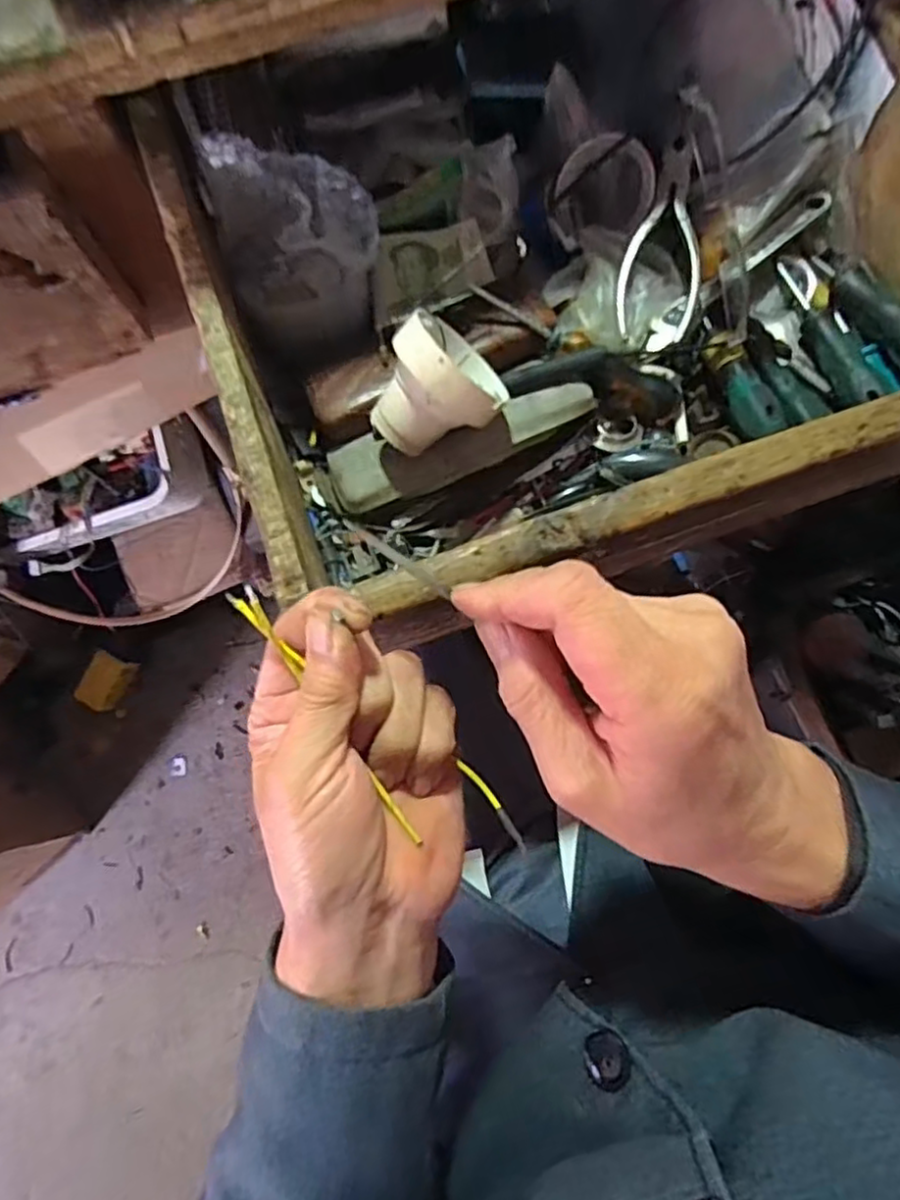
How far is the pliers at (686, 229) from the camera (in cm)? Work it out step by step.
Opposite edges: (689, 131), (657, 352)
Actual size parallel to the image plane ≈ 13.1 cm
Size in pixels = √((689 − 657)² + (352 − 131)²) = 223 px
Focal length ≈ 690 px
Depth = focal length × actual size ÷ size in pixels = 690 × 13.1 ÷ 223 = 40.5 cm
